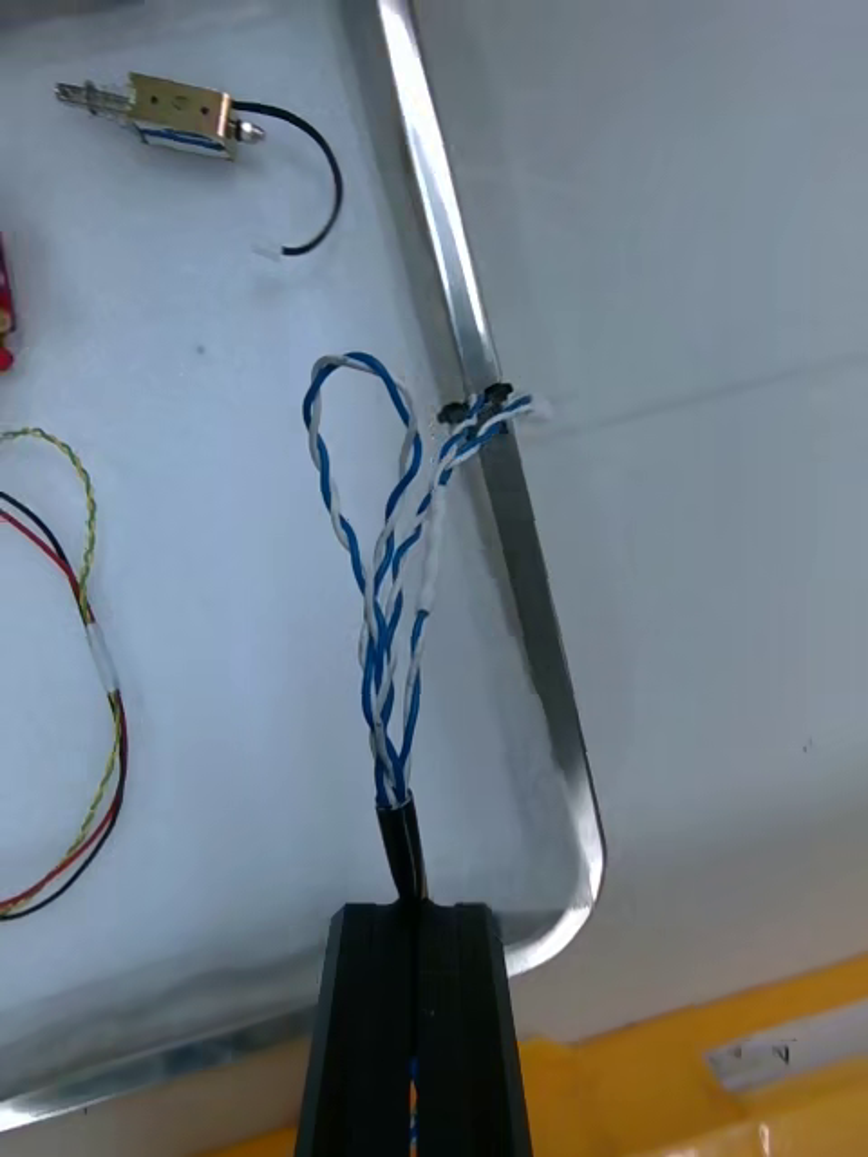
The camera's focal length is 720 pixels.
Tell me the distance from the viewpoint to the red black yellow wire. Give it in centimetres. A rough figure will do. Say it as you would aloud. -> twenty-four centimetres
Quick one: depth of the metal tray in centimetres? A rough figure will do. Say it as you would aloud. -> twenty-two centimetres
